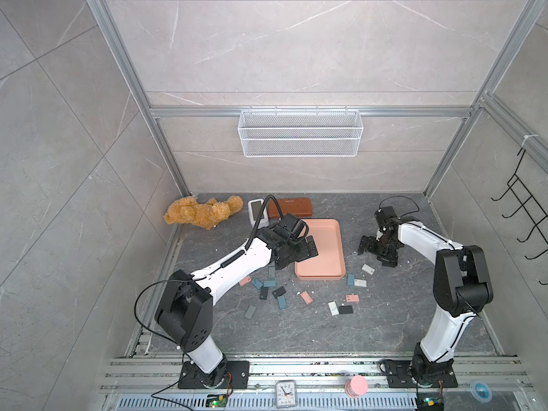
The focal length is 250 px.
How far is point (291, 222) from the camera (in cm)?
66.7
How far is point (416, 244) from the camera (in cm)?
64.3
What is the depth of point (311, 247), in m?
0.780
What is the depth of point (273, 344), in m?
0.811
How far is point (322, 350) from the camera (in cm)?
80.1
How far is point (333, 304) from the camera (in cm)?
88.6
